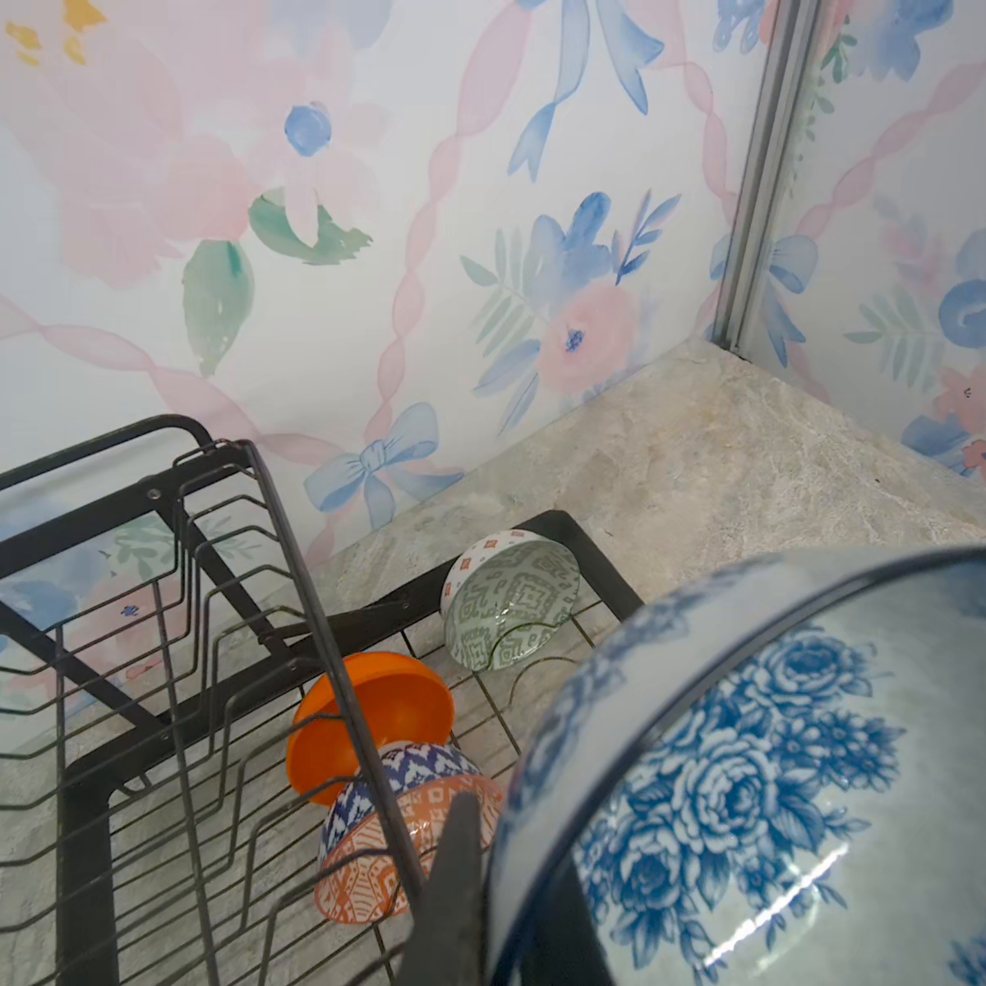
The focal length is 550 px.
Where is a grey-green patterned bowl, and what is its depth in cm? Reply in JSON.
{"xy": [513, 607], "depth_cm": 47.6}
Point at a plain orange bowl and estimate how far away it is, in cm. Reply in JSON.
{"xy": [403, 696], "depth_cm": 38.4}
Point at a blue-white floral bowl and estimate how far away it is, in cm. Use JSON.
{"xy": [858, 771], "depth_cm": 12.0}
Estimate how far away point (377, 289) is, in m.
0.450
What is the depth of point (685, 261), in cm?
64.9
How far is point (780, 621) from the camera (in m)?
0.066
